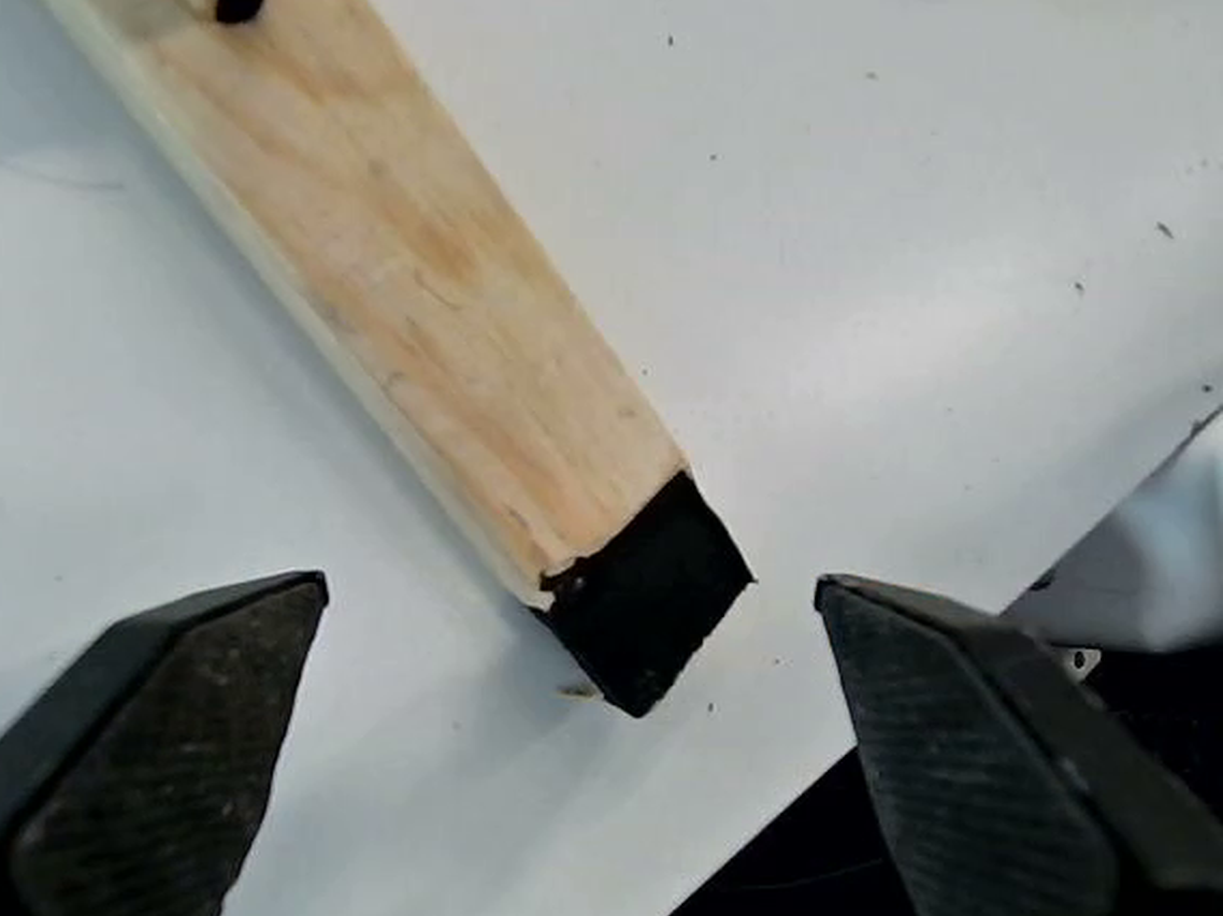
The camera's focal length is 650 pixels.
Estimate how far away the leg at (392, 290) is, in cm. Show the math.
Actual size ≈ 4.2 cm
Edge pixels: (320, 348), (506, 202)
Apparent size = √((506 − 320)² + (348 − 202)²) = 236 px
Depth = focal length × actual size / apparent size = 650 × 4.2 / 236 = 11.6 cm
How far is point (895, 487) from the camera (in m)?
0.162
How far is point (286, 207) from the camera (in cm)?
10.1
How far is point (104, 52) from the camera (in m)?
0.096
